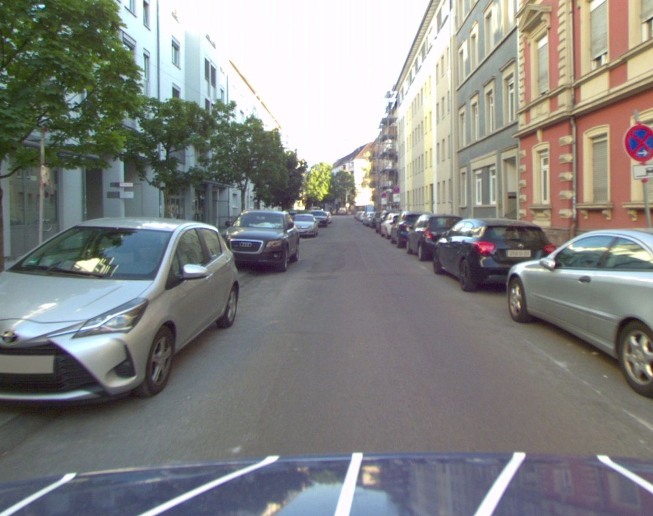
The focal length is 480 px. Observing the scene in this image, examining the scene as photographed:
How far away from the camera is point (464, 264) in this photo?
945cm

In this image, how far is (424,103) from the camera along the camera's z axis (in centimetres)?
3748

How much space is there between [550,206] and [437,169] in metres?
18.7

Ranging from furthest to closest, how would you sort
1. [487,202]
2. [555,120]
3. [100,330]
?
[487,202] > [555,120] > [100,330]

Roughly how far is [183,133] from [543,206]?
12.5m

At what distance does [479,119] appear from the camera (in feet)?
74.2

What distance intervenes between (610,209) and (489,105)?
11.5m

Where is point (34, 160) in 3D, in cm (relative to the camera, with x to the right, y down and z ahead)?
(-596, -206, 1017)

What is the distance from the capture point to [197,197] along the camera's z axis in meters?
33.5

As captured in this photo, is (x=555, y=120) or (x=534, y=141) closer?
(x=555, y=120)

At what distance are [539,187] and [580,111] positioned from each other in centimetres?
377

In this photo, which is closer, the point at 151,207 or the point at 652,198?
the point at 652,198

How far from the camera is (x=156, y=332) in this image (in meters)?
4.33

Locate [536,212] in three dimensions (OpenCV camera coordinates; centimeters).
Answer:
(721, -157, 1577)

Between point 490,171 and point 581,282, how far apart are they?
17802 millimetres

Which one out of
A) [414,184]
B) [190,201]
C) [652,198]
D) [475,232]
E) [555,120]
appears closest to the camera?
[475,232]

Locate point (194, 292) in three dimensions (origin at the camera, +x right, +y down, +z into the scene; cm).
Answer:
(-128, 32, 486)

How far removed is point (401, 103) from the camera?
5226 centimetres

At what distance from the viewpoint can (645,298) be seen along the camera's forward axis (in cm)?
389

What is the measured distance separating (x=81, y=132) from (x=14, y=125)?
2.19 metres

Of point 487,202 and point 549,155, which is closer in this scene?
point 549,155

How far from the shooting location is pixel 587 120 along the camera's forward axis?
1249 cm

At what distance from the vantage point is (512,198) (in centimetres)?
1940
